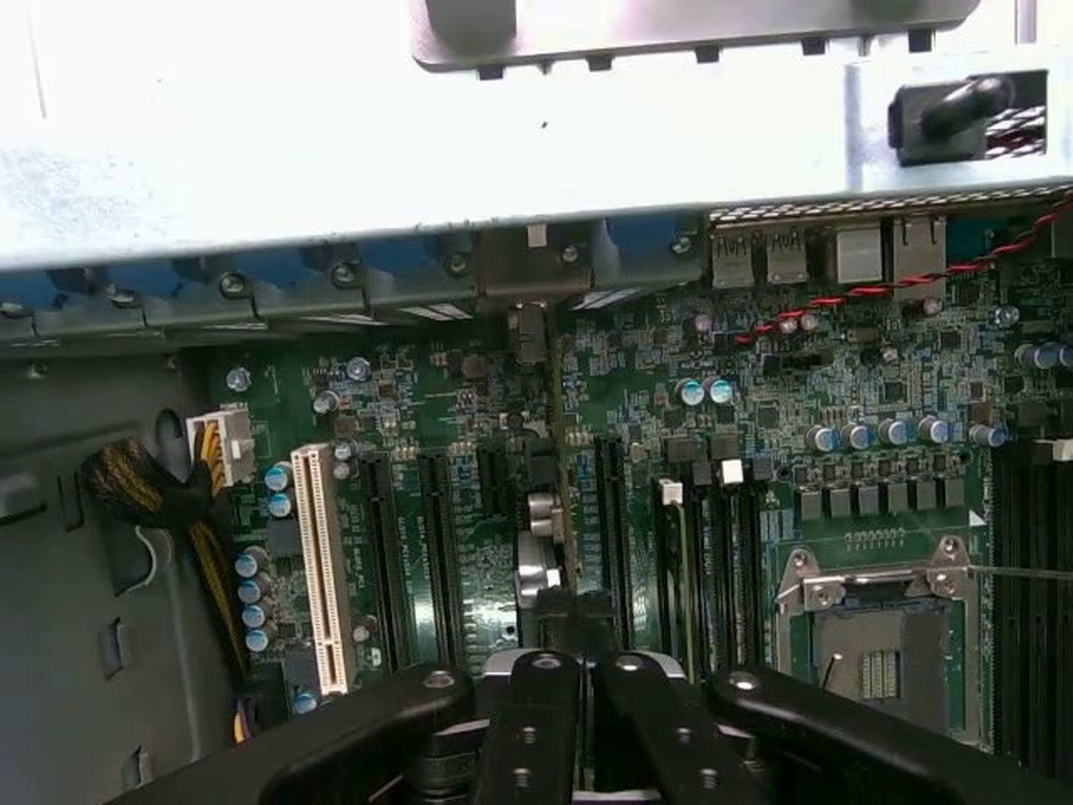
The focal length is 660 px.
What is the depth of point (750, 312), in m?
0.229
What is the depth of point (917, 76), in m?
0.079
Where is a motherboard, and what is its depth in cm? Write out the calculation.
Position in the image: (768, 490)
Edges: (255, 458), (995, 497)
Size in pixels = sqrt((995 - 255)**2 + (497 - 458)**2) = 741 px
True size ~ 26.7 cm
Distance from the camera = focal length * true size / size in pixels = 660 * 26.7 / 741 = 23.8 cm
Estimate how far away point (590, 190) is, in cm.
7.9
